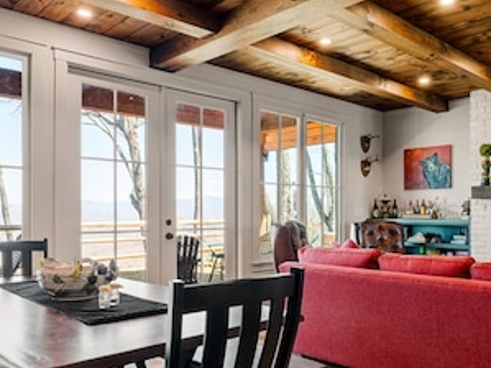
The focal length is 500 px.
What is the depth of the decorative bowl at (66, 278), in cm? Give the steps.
Edges: (36, 274), (97, 279)
Actual span ≈ 26.9 cm
Span in the image = √((97 − 36)² + (279 − 274)²) = 61 px
Depth = focal length × actual span / span in the image = 500 × 26.9 / 61 = 220.5 cm
